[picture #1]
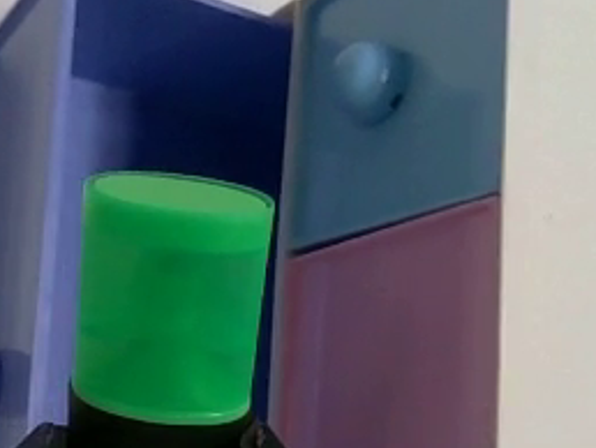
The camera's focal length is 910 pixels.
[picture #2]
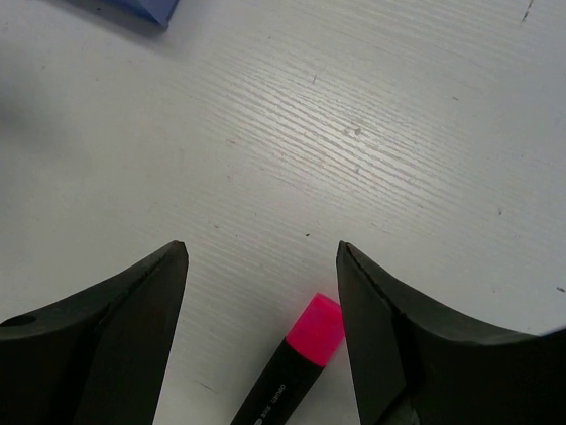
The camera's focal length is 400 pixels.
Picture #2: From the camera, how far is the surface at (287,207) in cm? 23.6cm
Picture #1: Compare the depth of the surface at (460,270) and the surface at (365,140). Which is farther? The surface at (365,140)
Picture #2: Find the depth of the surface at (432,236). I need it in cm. 22.4cm
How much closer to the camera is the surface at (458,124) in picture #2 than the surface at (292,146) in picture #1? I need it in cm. 3.7cm
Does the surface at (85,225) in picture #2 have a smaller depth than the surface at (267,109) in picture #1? Yes
